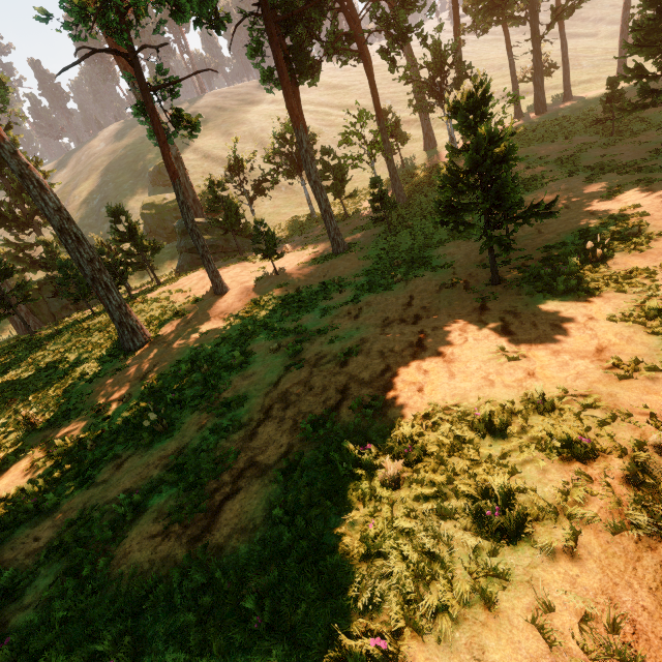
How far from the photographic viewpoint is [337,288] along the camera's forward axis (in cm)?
1730

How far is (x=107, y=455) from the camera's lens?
9.65 meters

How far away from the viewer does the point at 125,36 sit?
12789mm

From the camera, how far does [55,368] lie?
1480 centimetres

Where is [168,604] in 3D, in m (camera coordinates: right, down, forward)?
(-2.36, 3.96, 4.79)

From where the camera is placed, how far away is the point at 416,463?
5.25m

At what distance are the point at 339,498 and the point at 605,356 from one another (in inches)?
232

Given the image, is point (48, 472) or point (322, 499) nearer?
point (322, 499)

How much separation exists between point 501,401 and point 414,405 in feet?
5.05

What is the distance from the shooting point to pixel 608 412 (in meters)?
5.16

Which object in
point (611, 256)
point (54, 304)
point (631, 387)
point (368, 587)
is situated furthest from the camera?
point (54, 304)

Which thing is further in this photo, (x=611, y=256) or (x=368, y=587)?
(x=611, y=256)

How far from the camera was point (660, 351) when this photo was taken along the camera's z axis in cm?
630

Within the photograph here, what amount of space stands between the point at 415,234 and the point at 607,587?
65.0ft

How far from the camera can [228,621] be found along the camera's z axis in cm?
424

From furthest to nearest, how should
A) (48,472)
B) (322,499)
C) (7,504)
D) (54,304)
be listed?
(54,304), (48,472), (7,504), (322,499)

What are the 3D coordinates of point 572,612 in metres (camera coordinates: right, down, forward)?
(2.30, 2.69, 3.16)

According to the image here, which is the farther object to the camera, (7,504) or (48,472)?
(48,472)

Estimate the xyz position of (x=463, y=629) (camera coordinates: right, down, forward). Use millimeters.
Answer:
(1330, 2986, 3312)

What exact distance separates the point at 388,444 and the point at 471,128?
962 cm

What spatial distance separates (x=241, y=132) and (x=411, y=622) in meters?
64.5

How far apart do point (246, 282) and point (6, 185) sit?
2630 cm

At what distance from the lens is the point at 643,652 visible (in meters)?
2.87
